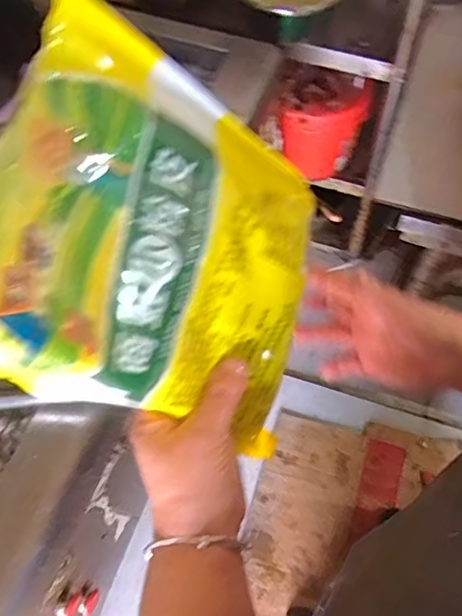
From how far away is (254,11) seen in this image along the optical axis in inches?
39.51

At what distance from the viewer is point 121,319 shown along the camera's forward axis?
10.98 inches

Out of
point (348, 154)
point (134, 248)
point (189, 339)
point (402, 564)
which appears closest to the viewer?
point (402, 564)

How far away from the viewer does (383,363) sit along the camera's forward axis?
44.8cm

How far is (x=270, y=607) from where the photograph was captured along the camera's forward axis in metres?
1.182

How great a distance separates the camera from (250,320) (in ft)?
1.145

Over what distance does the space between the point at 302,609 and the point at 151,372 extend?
43.68 inches

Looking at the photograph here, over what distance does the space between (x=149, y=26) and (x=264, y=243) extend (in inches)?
27.99

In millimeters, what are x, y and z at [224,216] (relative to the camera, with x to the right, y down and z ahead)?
(-4, -53, 317)

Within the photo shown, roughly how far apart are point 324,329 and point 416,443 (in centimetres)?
98.0

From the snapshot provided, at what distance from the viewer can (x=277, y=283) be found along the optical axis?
0.350 metres

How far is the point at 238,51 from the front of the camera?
2.734ft

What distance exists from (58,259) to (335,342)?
0.288 metres

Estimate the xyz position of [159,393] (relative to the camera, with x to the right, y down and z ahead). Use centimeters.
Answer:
(-4.1, 5.0, 30.9)

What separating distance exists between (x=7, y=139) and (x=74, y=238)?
50mm

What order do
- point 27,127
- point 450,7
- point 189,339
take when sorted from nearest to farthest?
point 27,127 < point 189,339 < point 450,7

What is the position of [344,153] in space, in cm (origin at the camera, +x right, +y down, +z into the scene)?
(26.6, -35.9, 123.7)

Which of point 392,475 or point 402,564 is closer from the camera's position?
point 402,564

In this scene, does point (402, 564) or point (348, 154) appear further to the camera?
point (348, 154)

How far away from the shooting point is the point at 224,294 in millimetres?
332

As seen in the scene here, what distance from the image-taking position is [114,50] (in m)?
0.286

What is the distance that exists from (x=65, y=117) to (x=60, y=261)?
0.228ft

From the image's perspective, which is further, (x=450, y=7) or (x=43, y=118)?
(x=450, y=7)
